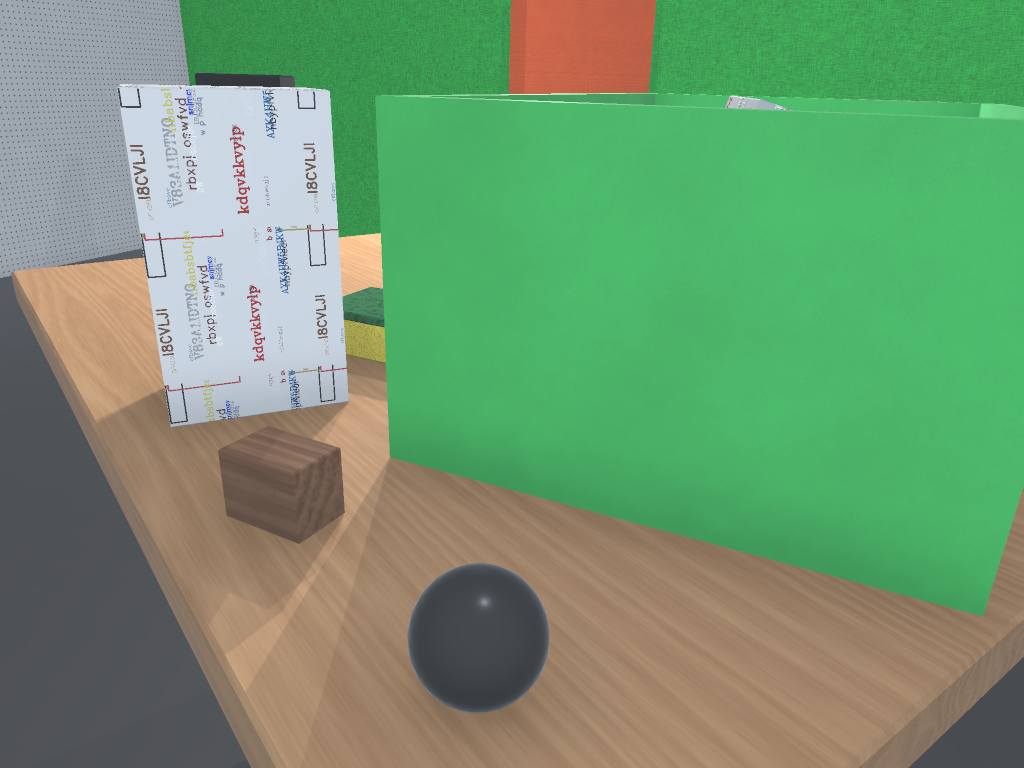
depth to the surface at [162, 610]: 1.22m.
farthest of the surface at [205, 737] and the ball @ [478, 638]: The surface at [205, 737].
distance from camera to the surface at [351, 453]: 0.38m.
depth at the box @ [239, 246]: 0.39m.
the surface at [590, 264]–the ball @ [478, 638] distance: 0.15m.
